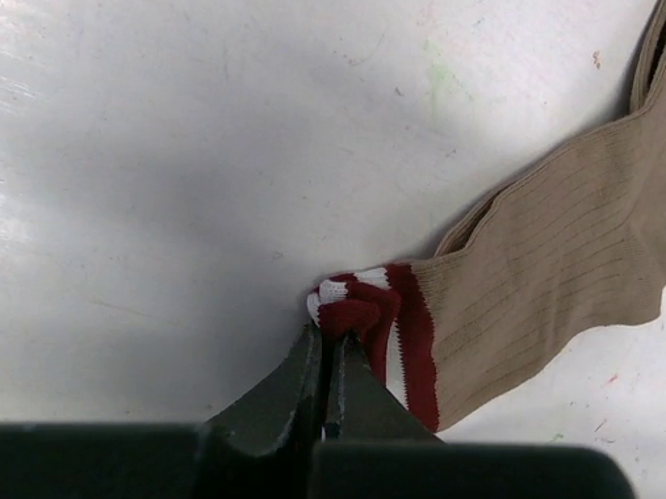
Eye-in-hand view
From where the picture was taken, the surface at <607, 16> is about 166 millimeters away.
Checking the surface at <317, 307> against the surface at <636, 478>, the farther from the camera turns out to be the surface at <636, 478>.
The image puts the surface at <331, 45> at a depth of 131 millimeters.
The camera sees the surface at <302, 170> at a depth of 138 millimeters.
The 3D distance between the surface at <371, 46> and the surface at <607, 16> comes to 88 millimeters.
The estimated distance from the surface at <4, 347> to the surface at <636, 478> is 319 millimeters.
